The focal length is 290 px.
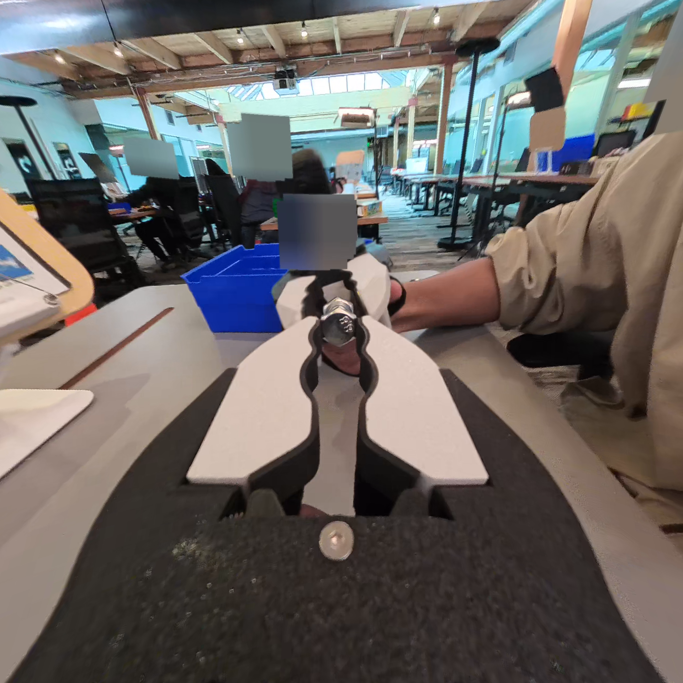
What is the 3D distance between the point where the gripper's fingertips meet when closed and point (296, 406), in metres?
0.070

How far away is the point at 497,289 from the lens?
39.6 cm

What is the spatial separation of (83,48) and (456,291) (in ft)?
25.201

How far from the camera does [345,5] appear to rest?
3040 mm

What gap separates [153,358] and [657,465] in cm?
62.8

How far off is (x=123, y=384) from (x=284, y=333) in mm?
382

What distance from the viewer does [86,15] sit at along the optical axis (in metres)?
3.113

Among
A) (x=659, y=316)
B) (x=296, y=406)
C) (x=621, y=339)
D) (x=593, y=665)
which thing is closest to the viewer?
(x=593, y=665)

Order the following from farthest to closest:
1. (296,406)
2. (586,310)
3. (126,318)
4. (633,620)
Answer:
1. (126,318)
2. (586,310)
3. (633,620)
4. (296,406)

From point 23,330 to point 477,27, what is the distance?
7.556 m

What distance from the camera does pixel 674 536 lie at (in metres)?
0.268

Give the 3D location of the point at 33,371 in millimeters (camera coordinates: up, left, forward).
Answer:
(-45, 452, 420)

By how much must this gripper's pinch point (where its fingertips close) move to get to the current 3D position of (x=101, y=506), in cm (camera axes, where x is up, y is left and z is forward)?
(-14.4, 19.5, 9.1)

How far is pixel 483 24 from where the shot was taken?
15.874 ft

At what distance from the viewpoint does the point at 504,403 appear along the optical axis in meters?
0.302

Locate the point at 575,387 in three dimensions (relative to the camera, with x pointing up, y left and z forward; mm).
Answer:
(-72, -370, 452)

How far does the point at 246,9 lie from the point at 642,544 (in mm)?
4817

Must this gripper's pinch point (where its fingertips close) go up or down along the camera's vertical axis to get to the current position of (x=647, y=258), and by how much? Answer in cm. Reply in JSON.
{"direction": "up", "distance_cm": 7.3}

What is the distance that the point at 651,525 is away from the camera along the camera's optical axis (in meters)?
0.195

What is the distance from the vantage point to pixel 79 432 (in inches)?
12.11

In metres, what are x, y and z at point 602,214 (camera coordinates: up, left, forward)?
(0.139, -0.286, 0.313)

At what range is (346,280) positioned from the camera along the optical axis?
0.224 metres

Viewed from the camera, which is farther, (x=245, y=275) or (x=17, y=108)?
(x=17, y=108)

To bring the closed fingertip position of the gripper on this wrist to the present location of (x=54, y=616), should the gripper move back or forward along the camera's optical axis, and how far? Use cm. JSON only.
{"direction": "back", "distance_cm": 9.9}

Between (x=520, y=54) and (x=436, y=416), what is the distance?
276.12 inches

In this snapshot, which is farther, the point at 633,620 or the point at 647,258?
the point at 647,258

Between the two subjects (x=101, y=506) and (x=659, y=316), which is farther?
(x=659, y=316)
